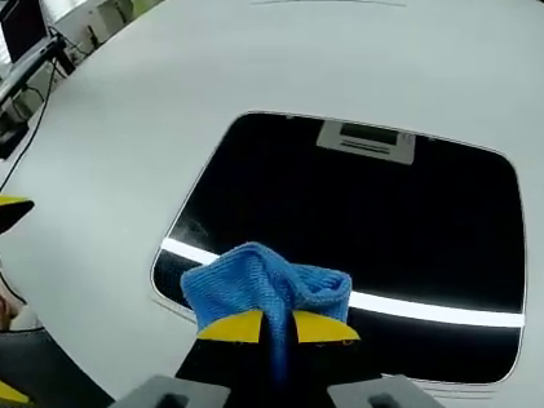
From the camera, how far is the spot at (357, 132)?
~7.6 inches
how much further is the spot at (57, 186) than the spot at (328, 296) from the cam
~5.6 inches
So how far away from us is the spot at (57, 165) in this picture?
~10.8 inches
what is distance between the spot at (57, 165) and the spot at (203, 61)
~9.6 inches
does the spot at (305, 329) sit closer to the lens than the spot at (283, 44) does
yes
